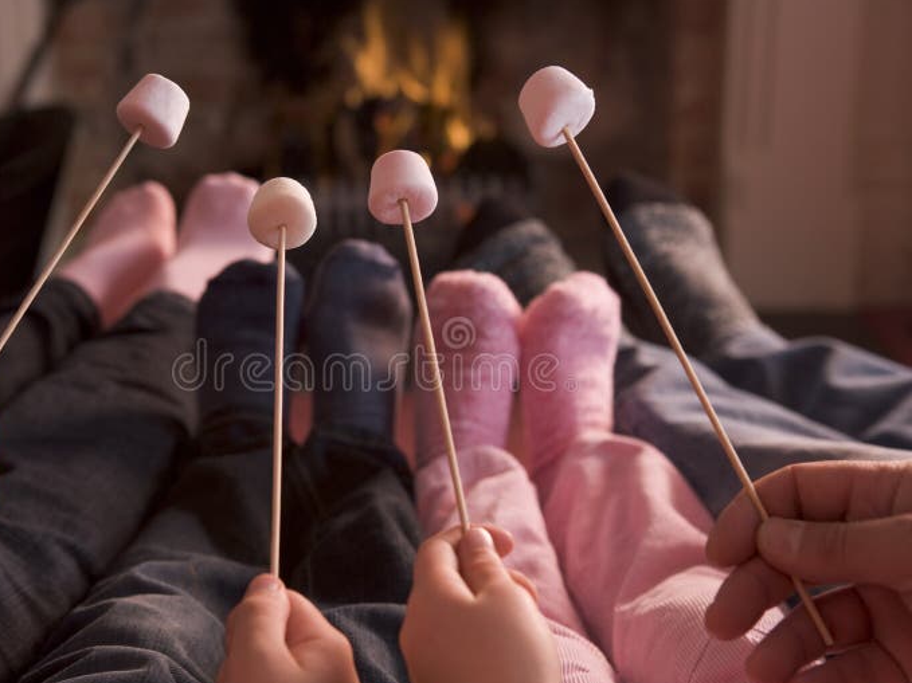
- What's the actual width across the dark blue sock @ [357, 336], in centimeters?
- About 6.1 centimeters, judging by the image.
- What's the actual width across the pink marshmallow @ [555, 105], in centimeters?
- About 3.0 centimeters, judging by the image.
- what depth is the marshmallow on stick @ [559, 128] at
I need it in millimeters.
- Looks like 626 millimeters.
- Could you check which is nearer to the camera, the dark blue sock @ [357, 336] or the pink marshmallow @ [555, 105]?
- Going with the pink marshmallow.
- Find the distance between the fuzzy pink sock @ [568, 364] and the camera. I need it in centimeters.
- The camera is 89.6 centimeters from the fuzzy pink sock @ [568, 364].
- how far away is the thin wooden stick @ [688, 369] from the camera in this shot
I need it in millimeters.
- Roughly 585 millimeters.
